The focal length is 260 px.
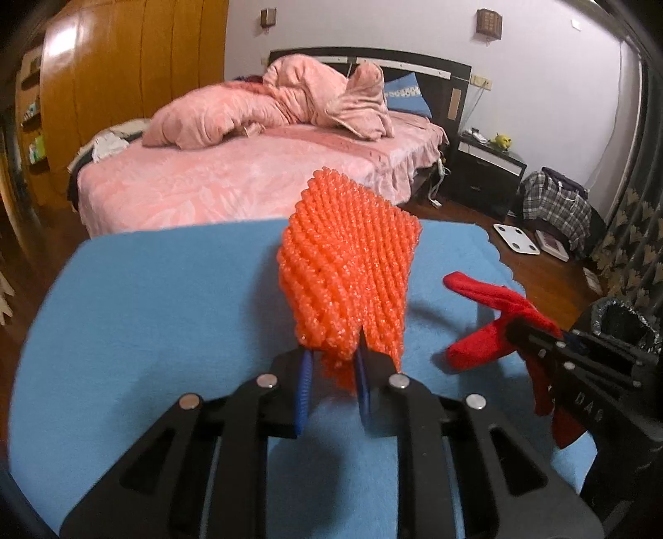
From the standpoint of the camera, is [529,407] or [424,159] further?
[424,159]

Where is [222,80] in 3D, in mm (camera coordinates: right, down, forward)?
(-1436, -2507, 2377)

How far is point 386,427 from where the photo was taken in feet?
0.206

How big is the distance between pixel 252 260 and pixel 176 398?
14.3 cm

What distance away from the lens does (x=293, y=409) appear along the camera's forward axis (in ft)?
0.219

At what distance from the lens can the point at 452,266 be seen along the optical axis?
25.5cm

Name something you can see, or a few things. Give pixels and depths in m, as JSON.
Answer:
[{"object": "blue cloth", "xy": [158, 314], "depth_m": 0.177}]

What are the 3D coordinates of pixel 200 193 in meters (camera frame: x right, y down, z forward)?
(-0.255, -0.153, 0.429)

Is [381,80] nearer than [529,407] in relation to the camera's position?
No

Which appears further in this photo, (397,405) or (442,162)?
(442,162)

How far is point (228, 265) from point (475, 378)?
0.235m

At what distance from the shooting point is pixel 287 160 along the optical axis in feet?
1.972

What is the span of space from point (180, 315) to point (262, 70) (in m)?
3.077

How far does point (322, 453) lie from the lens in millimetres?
120

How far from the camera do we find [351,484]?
0.106m

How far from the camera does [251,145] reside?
68.3 cm

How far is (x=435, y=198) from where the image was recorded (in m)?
1.591

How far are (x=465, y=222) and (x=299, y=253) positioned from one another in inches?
61.71
